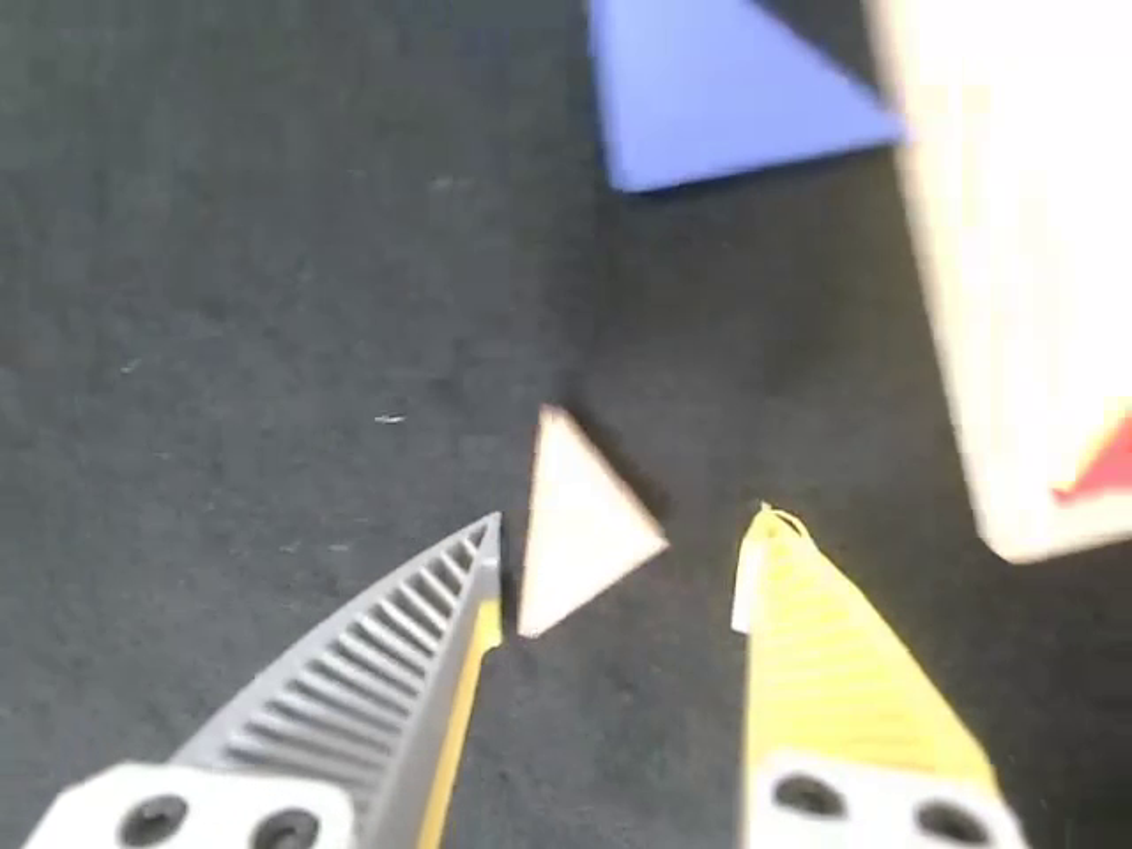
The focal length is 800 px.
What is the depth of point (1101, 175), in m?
0.129
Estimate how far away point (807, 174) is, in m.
0.138
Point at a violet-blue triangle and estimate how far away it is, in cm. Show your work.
Location: (717, 91)
Endpoints: (598, 99), (842, 67)
Span in pixels = sqrt((842 - 598)^2 + (99 - 67)^2) = 246 px
Real span: about 3.9 cm
Depth = focal length * real span / span in pixels = 800 * 3.9 / 246 = 12.7 cm
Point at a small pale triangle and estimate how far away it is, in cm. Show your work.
Location: (575, 536)
Endpoints: (529, 520), (664, 534)
Span in pixels = sqrt((664 - 529)^2 + (534 - 520)^2) = 136 px
Real span: about 2.7 cm
Depth = focal length * real span / span in pixels = 800 * 2.7 / 136 = 15.9 cm
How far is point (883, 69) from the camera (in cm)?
13.0
